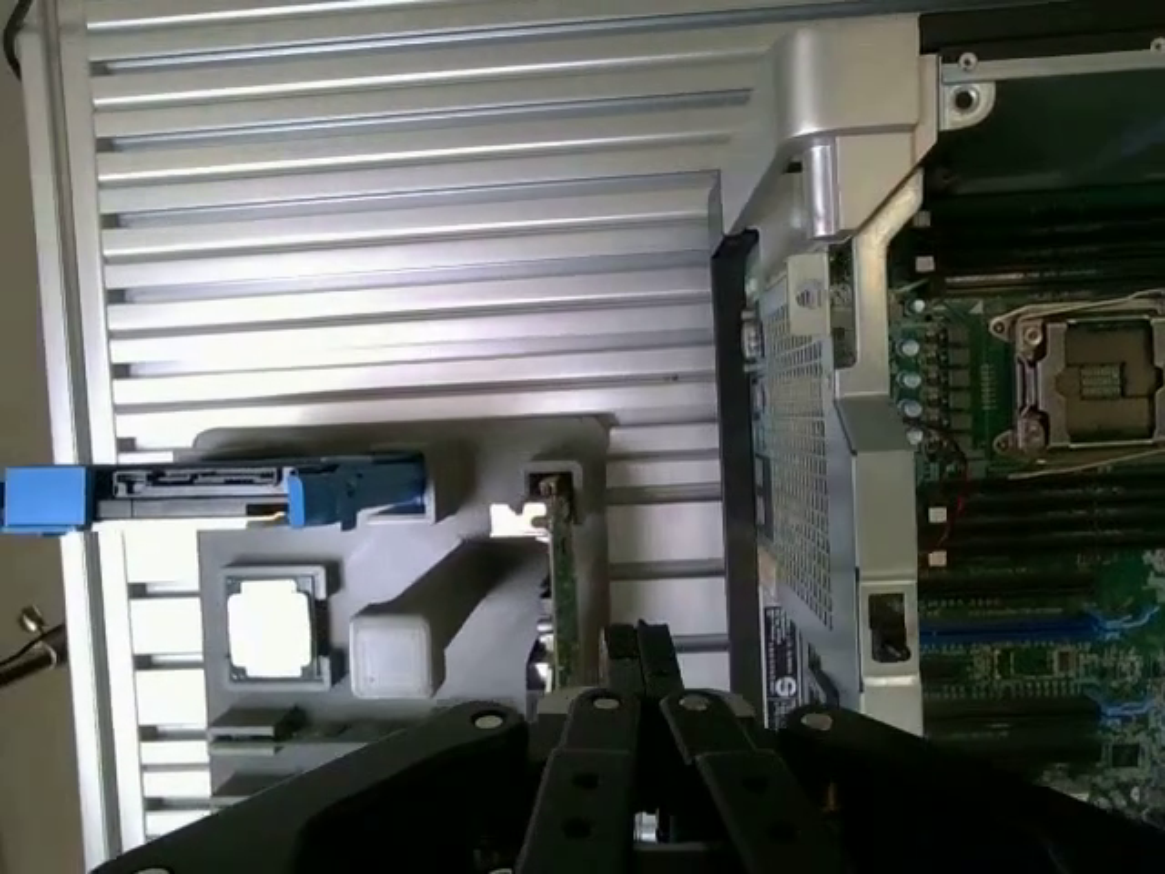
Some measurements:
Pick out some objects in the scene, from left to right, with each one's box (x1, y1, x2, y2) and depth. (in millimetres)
1. blue and black bracket: [0, 453, 430, 535]; 210 mm
2. metal server chassis: [715, 4, 1163, 732]; 201 mm
3. green motherboard: [890, 186, 1165, 825]; 333 mm
4. metal CPU socket: [1014, 311, 1165, 453]; 335 mm

